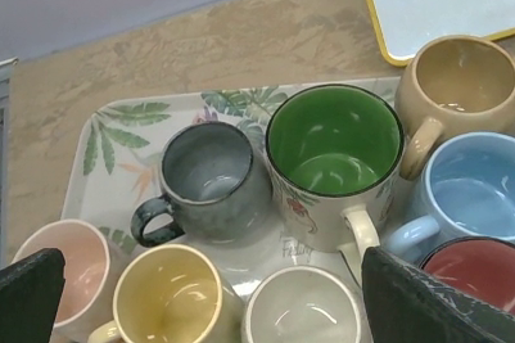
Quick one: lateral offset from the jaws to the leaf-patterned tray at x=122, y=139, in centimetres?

Left by 11.8 cm.

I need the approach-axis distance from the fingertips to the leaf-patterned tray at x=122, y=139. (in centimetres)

32.1 cm.

